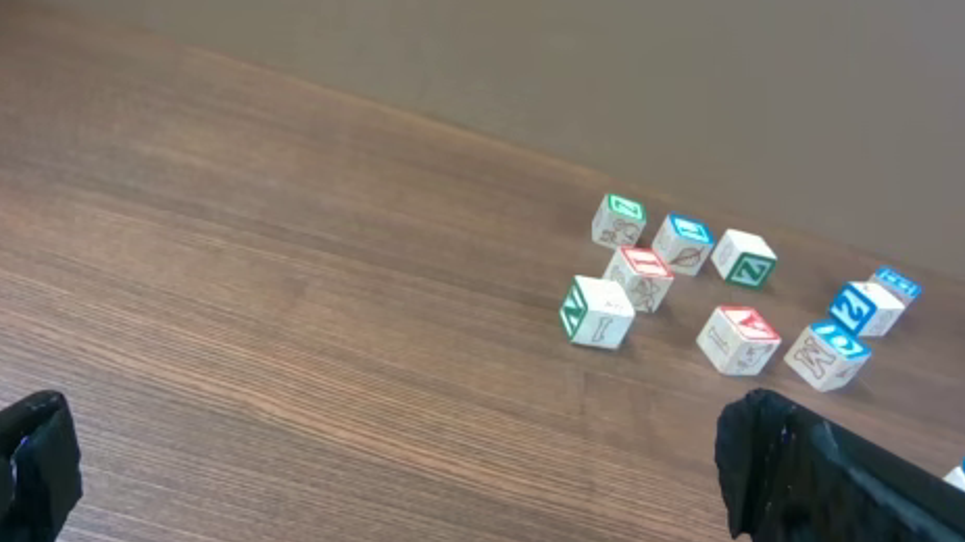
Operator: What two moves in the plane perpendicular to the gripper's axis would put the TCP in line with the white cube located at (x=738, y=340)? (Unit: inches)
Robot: Right by 7.8 inches, then down by 7.5 inches
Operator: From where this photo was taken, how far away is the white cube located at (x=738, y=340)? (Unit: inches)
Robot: 16.0 inches
